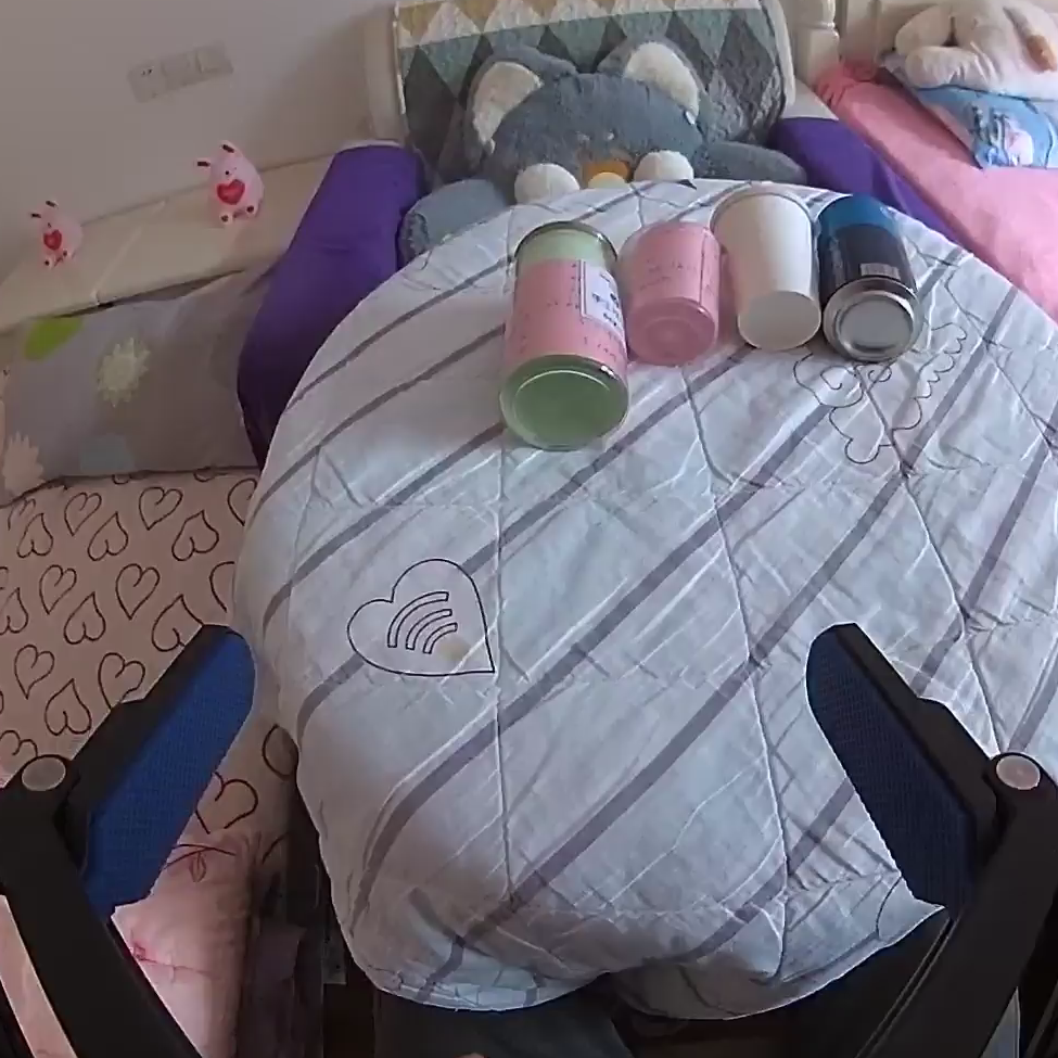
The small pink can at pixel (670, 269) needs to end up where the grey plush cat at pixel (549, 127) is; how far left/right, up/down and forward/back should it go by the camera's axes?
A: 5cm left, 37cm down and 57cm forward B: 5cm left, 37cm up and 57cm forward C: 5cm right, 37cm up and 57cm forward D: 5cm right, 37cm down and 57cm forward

B

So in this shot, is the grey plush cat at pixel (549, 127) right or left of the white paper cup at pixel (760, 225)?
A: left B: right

A

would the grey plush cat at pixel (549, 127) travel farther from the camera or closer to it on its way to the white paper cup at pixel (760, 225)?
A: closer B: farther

A

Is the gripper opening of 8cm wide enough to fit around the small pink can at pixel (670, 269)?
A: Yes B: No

A

